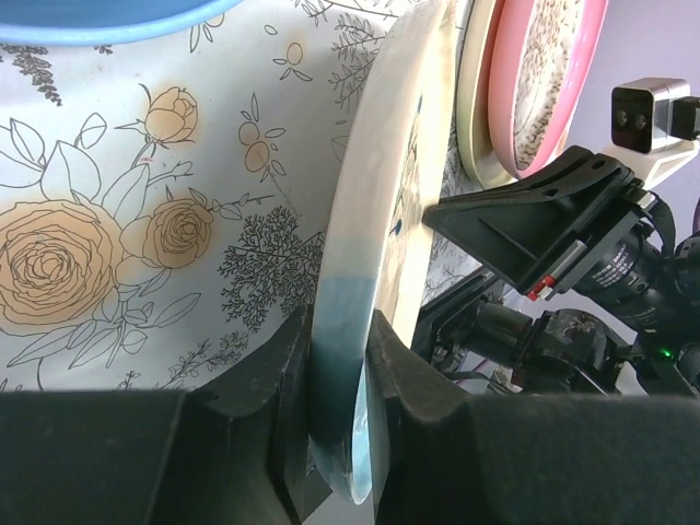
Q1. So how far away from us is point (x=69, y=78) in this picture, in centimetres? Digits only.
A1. 10.9

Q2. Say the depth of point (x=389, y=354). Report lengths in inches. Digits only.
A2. 3.9

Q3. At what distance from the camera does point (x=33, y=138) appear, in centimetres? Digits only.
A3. 10.8

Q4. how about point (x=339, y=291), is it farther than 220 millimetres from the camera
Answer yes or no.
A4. no

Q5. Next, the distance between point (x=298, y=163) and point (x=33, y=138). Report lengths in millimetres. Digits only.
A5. 100

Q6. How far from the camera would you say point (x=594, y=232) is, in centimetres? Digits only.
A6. 26.8

